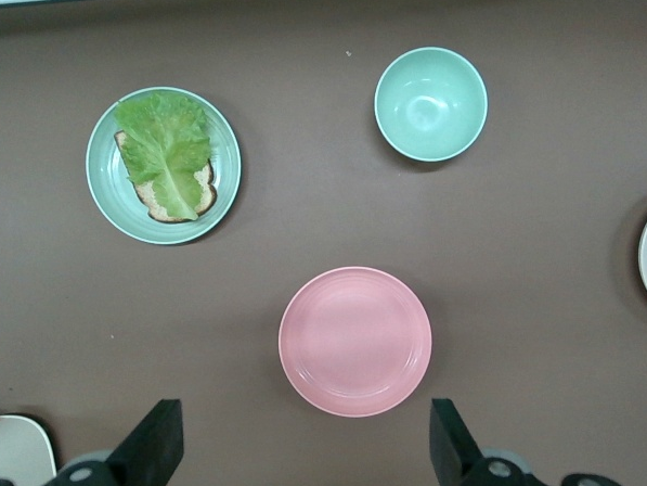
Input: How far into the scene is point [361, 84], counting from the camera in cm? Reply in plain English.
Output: Maybe 55.2 cm.
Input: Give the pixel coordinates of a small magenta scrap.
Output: This image doesn't seem to have a small magenta scrap in it.
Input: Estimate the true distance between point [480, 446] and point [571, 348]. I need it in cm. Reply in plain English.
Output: Roughly 18.1 cm.
